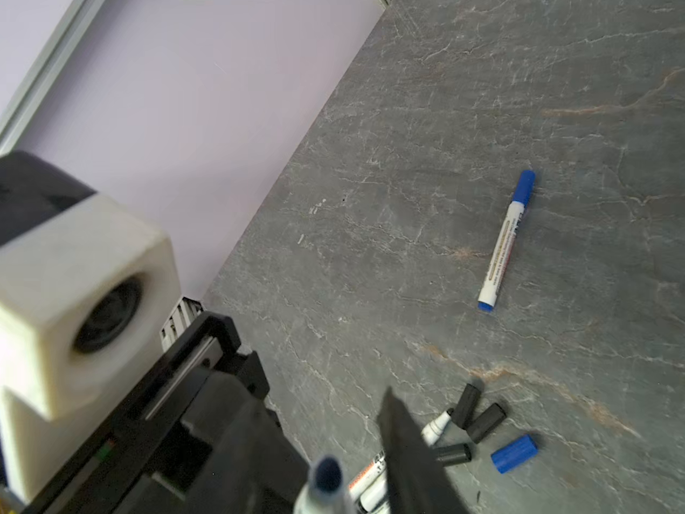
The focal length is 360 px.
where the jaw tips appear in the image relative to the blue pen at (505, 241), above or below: below
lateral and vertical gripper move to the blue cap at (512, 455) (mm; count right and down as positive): [149, 196]
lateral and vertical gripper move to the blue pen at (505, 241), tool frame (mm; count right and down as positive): [180, 94]
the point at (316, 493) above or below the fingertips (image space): below
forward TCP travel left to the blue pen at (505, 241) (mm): 238
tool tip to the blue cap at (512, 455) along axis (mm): 109
